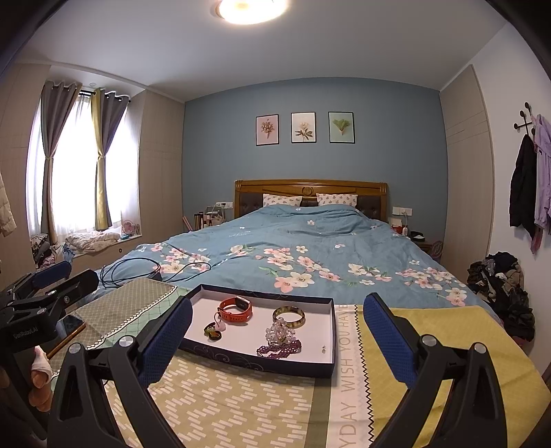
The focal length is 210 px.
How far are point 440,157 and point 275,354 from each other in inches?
109.48

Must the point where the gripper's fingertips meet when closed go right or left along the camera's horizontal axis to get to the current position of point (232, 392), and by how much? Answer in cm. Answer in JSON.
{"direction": "left", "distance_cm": 5.8}

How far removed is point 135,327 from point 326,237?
128.4 cm

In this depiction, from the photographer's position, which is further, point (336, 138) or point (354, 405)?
point (336, 138)

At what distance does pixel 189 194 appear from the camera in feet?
9.436

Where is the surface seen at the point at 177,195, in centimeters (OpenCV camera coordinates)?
(-144.9, -62.9, 280.1)

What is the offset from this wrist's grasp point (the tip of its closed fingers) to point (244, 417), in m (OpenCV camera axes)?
(-0.039, 0.170, 0.048)

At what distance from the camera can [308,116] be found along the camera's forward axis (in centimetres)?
220.9

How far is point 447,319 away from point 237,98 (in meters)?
3.055

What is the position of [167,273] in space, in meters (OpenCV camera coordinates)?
(-0.474, 0.152, 0.825)

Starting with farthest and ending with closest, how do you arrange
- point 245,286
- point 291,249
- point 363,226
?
point 363,226
point 291,249
point 245,286

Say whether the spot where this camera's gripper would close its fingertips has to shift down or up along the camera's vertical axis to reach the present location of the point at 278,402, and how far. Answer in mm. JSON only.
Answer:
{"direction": "down", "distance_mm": 164}

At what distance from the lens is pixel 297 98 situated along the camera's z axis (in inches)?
86.18

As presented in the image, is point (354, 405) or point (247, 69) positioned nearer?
point (354, 405)

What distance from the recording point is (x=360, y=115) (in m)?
2.039

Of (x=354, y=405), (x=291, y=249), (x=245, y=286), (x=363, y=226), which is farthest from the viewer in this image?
(x=363, y=226)

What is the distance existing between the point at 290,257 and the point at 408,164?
205.1 centimetres

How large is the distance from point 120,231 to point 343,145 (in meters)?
2.900

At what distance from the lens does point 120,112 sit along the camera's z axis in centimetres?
180.4

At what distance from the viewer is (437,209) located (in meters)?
2.004

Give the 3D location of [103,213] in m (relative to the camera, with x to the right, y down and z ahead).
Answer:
(-2.052, -0.305, 1.880)

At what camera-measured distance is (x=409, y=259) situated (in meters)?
0.963

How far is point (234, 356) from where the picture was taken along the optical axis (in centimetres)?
25.9

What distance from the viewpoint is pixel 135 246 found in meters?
2.127

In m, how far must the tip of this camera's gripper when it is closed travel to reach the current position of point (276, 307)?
0.317

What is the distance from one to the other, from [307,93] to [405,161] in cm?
142.8

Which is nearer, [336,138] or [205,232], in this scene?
[205,232]
